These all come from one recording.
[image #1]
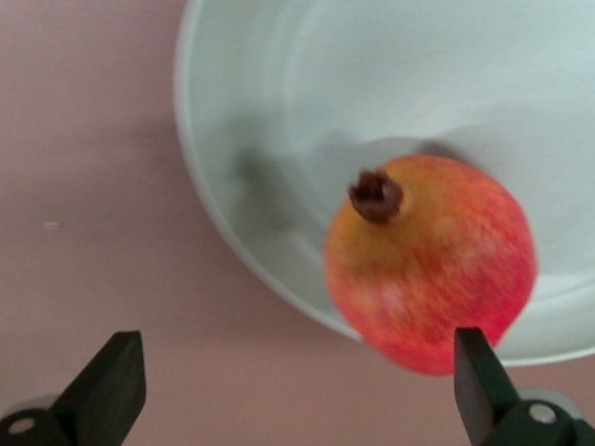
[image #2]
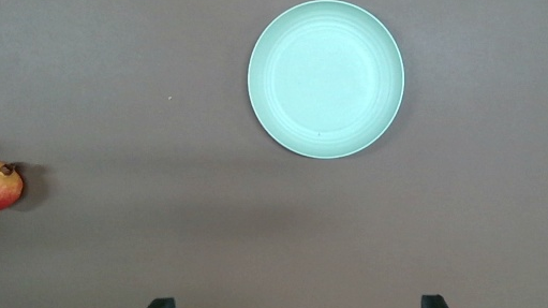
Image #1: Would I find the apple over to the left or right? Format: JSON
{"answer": "right"}
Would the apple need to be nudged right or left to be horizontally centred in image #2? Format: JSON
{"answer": "right"}
